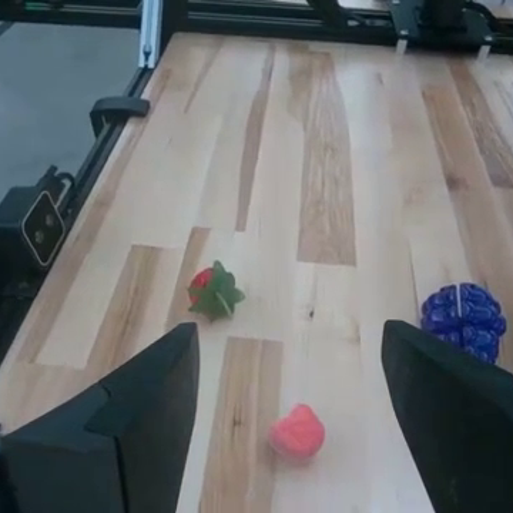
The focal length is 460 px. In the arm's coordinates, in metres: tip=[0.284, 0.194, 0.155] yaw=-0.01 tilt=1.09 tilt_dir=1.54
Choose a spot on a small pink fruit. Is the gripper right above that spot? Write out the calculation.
Small pink fruit: at (298, 432)
Where the gripper would land: below the picture
Offset right in the picture ≈ 0.022 m
Offset up in the picture ≈ 0.037 m
Picture right, in the arm's axes = (cos(yaw), sin(yaw)) = (cos(-0.01), sin(-0.01)) = (1.000, -0.010)
Picture up, in the arm's axes = (-sin(yaw), cos(yaw)) = (0.010, 1.000)
Move = offset right × picture right + offset up × picture up = 0.022 × (1.000, -0.010) + 0.037 × (0.010, 1.000) = (0.022, 0.037) m
New position = tip + move = (0.284, 0.194) + (0.022, 0.037) = (0.306, 0.231) m
Length of the move = √(0.022² + 0.037²) = 0.043 m
Lined up (within 0.02 m)? 0.043 ≥ 0.02, so no
